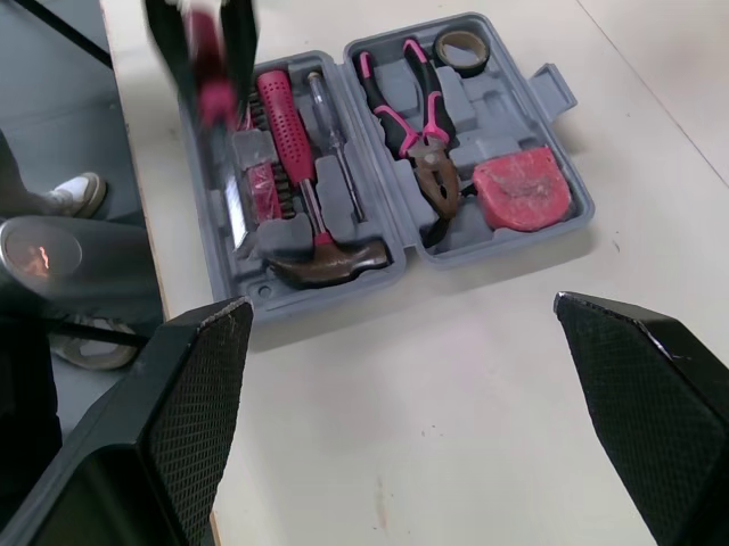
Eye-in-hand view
(1) Is the tape roll's width under 10 centimetres?
Solution: Yes
(2) Tell me the width of the pink perforated handle at pixel x=275, y=85 in the real world. Roughly is fine. Spell it out.
Solution: Two centimetres
(3) Nearer to camera: the pink perforated handle at pixel x=275, y=85, or the hammer?
Solution: The hammer
(4) the depth at the tape roll? Roughly is fine. Spell it out.
Solution: Thirty-five centimetres
(5) How far do you reckon the pink perforated handle at pixel x=275, y=85 is from the tape roll at pixel x=461, y=50? Roughly is fine. Spell it out.
Solution: Fifteen centimetres
